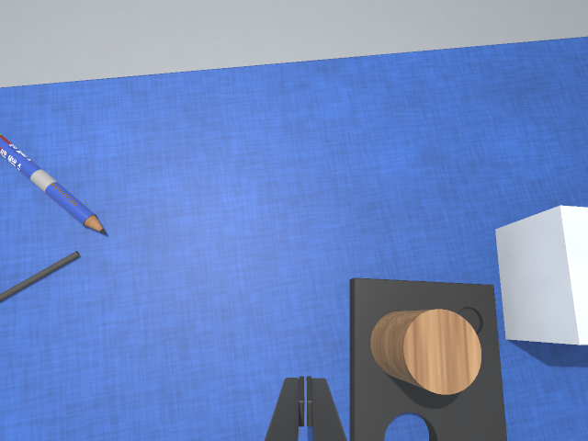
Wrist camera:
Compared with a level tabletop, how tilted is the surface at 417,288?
about 0 degrees
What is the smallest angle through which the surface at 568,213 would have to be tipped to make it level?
about 0 degrees
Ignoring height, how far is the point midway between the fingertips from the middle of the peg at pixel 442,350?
about 7.1 cm
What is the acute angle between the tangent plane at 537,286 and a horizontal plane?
about 90 degrees
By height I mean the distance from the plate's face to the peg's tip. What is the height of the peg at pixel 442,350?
about 5.2 cm
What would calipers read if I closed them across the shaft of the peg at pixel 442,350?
about 3.8 cm
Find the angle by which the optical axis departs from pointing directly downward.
about 15 degrees
